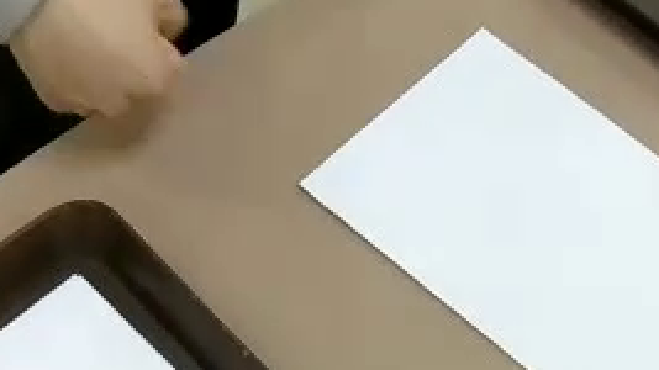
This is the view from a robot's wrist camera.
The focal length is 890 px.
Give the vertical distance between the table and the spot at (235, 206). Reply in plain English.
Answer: It's 0.0 centimetres up.
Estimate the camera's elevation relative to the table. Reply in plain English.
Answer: It's 46.2 centimetres up.
